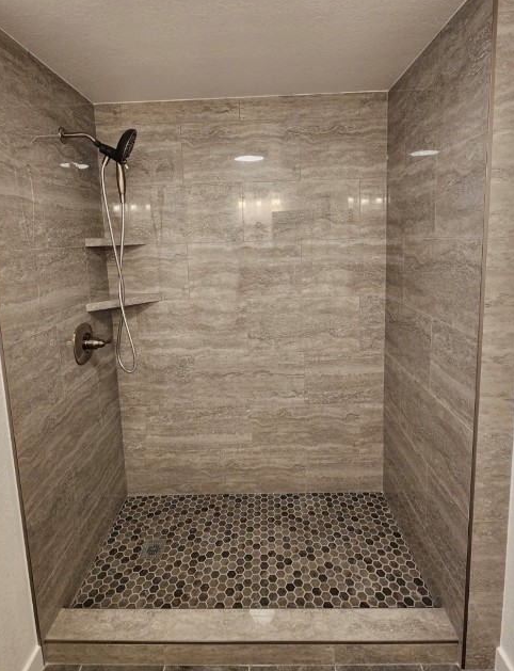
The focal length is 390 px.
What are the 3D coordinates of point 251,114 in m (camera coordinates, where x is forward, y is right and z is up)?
(1.96, -0.03, 1.14)

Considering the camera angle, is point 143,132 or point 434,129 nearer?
point 434,129

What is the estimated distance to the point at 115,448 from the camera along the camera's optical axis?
2.25m

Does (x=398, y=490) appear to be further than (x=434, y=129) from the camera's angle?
Yes

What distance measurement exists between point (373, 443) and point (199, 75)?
211 centimetres

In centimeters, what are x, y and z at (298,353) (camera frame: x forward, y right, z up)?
(223, 23, -10)

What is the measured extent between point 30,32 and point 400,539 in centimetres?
265

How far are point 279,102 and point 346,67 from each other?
40 cm

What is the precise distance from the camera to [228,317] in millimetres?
2189

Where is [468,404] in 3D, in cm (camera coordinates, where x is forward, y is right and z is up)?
(134, 71, -23)

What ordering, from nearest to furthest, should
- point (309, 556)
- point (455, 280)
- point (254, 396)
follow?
point (455, 280), point (309, 556), point (254, 396)

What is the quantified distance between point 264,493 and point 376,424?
78cm

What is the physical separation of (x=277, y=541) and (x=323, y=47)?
2.22 m

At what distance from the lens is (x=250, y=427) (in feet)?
7.63

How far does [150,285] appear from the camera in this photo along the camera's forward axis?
7.09 feet

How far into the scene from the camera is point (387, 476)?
2.28 meters

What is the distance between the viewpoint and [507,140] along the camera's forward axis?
1.15 meters

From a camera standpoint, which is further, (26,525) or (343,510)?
(343,510)

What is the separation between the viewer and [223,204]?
2056mm

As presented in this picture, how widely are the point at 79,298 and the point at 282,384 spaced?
3.81 feet

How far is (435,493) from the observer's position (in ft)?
5.38

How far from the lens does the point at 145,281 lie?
7.07 ft

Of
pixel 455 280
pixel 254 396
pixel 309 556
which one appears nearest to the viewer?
pixel 455 280
